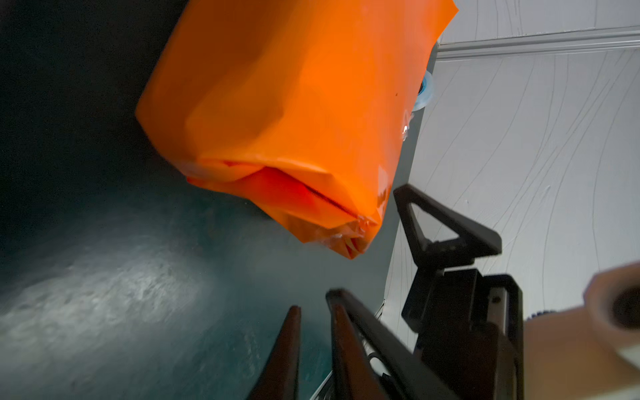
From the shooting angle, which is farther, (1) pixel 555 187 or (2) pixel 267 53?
(1) pixel 555 187

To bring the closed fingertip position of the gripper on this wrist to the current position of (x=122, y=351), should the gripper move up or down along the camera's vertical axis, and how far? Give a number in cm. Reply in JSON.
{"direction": "down", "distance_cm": 2.1}

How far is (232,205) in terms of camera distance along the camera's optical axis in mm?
144

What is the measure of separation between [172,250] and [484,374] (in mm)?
175

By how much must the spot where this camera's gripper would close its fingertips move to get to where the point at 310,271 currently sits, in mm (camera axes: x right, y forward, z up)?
(-8, 158, -30)

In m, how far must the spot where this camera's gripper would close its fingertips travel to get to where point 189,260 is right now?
0.081

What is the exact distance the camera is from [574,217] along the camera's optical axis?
518mm

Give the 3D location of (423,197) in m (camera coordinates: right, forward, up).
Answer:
(0.093, 0.197, -0.002)

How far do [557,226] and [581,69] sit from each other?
1.159ft

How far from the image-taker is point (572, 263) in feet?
1.688

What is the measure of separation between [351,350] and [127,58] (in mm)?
129

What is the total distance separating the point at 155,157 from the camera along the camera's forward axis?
4.07 inches

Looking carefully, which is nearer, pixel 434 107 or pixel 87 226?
pixel 87 226

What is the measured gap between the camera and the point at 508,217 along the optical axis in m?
0.573

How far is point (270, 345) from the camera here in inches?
8.53

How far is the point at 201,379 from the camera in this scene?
154 mm

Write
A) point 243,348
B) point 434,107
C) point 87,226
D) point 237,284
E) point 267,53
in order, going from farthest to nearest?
point 434,107
point 243,348
point 237,284
point 87,226
point 267,53

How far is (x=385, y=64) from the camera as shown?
4.41 inches

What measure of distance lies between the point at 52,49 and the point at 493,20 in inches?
30.32

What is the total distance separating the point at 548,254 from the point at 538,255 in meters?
0.019

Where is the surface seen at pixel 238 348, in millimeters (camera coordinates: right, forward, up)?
(-63, 179, -116)

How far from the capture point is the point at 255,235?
0.168 meters

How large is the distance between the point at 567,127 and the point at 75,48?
0.830m

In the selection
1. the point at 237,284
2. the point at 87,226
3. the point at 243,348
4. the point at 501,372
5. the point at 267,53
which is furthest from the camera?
the point at 243,348

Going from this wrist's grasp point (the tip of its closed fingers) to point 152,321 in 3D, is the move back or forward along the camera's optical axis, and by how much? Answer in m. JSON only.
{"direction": "forward", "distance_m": 0.022}

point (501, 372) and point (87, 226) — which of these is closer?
point (87, 226)

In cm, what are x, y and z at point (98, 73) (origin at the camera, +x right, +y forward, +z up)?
(-8.1, 8.2, 4.2)
